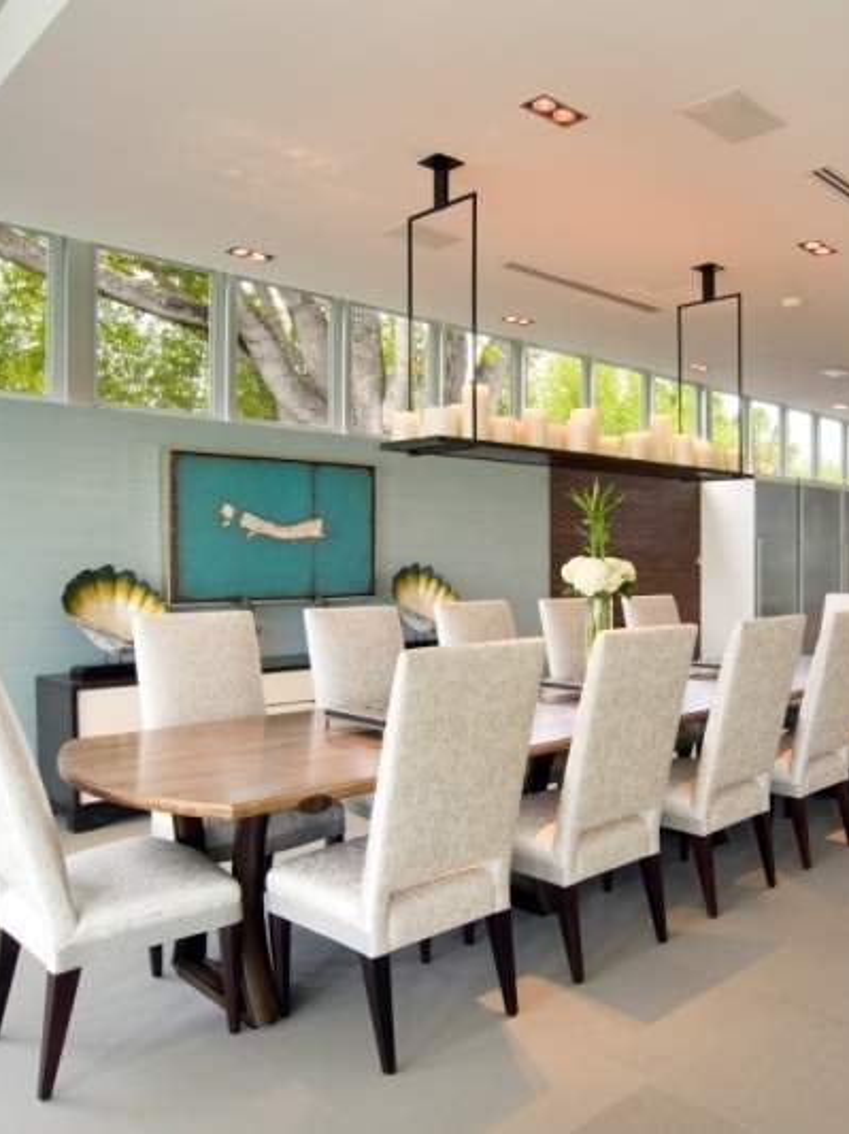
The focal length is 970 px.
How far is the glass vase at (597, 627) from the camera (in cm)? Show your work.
Opposite edges: (596, 595), (593, 648)
Real size ≈ 21.4 cm
Size in the image = √((596 − 593)² + (648 − 595)²) = 53 px
Depth = focal length × real size / size in the image = 970 × 21.4 / 53 = 391.7 cm
